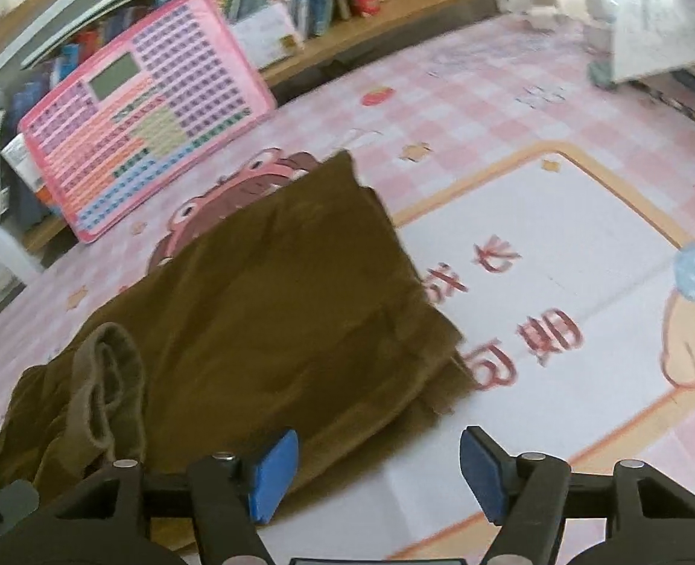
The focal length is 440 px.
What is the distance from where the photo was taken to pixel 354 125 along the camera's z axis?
1.399 feet

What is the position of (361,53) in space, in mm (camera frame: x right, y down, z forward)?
(14, -317, 567)

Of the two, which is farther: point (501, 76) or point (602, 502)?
point (501, 76)

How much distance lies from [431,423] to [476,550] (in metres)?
0.065

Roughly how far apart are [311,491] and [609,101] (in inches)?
14.29

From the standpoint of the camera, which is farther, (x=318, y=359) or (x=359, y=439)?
(x=318, y=359)

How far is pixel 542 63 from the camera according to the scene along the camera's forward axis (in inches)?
15.15

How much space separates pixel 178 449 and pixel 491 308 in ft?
0.640

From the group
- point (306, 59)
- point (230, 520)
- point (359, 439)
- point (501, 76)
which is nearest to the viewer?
point (230, 520)

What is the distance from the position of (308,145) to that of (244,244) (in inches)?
6.67

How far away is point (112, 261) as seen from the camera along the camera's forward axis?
0.473m

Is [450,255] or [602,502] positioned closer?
[602,502]

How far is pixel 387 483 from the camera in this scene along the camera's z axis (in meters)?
0.192

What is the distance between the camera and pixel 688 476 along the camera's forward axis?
0.442 feet

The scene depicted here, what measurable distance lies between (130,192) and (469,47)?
17.74 inches

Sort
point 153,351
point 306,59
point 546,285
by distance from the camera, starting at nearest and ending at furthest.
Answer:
1. point 546,285
2. point 153,351
3. point 306,59

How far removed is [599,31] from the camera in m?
0.349

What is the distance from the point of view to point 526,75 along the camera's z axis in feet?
1.243

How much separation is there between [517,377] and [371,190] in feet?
0.491

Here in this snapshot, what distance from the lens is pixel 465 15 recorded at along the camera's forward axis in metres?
0.672

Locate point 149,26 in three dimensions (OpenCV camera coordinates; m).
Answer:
(-0.258, -0.337, 0.476)

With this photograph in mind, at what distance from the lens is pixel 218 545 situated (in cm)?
5.9

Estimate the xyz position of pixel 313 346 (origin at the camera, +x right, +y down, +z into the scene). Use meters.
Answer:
(-0.019, 0.035, 0.245)
